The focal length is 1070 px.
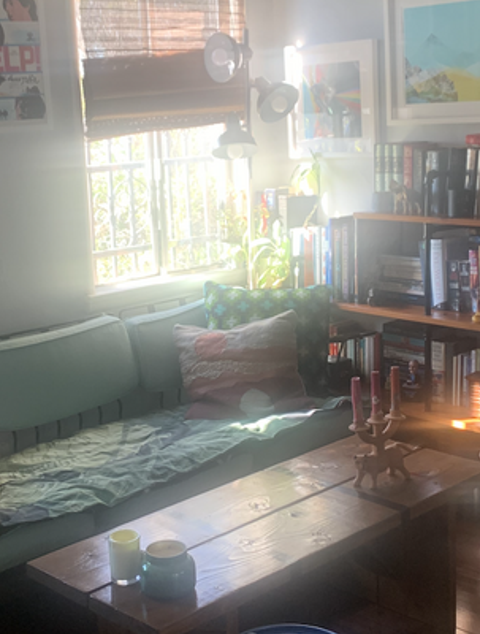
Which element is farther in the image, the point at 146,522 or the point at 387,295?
the point at 387,295

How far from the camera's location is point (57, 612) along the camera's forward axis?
3391mm

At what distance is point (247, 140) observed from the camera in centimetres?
457

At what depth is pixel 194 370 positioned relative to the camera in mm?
4302

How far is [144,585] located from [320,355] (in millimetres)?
2048

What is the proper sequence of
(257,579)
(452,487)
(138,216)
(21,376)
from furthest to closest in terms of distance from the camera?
(138,216), (21,376), (452,487), (257,579)

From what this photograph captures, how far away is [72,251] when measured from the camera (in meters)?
4.36

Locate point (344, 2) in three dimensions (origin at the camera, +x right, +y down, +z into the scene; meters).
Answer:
(0.46, -1.39, 4.77)

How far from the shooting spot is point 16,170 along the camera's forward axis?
4.12 metres

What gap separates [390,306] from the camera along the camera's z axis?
454 centimetres

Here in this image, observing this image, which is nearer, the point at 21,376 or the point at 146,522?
the point at 146,522

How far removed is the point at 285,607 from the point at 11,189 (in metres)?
1.86

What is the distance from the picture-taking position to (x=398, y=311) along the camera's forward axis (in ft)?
14.5

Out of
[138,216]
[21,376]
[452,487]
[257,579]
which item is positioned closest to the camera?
[257,579]

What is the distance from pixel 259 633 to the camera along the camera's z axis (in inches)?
133

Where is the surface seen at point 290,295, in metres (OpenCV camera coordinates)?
(0.21, -0.09, 4.55)

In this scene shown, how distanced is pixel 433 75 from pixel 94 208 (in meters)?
1.52

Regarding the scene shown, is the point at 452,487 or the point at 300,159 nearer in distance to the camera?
the point at 452,487

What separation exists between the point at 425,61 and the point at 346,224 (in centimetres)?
75

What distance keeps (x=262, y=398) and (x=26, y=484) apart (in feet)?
3.49

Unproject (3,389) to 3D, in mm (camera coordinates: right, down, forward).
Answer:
(-857, 262, 3871)

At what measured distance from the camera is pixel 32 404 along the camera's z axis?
12.9ft

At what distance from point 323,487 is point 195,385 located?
1.10 m
